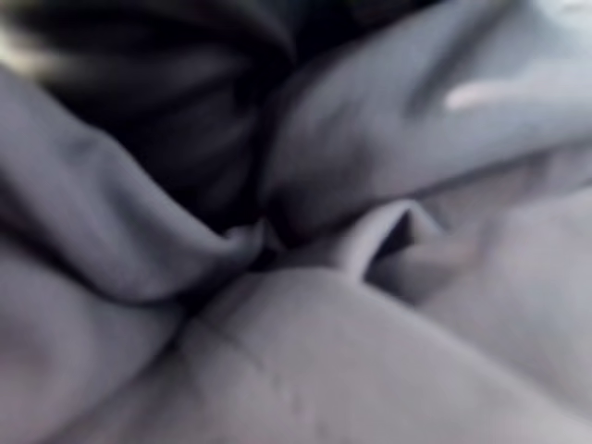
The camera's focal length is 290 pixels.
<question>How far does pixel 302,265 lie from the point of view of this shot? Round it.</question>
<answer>~0.07 m</answer>
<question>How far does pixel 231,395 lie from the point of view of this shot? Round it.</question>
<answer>~0.07 m</answer>
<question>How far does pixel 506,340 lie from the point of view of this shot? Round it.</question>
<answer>~0.05 m</answer>
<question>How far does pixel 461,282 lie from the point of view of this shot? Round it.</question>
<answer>~0.06 m</answer>
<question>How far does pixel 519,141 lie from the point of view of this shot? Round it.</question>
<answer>~0.07 m</answer>
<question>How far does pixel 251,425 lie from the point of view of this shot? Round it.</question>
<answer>~0.06 m</answer>
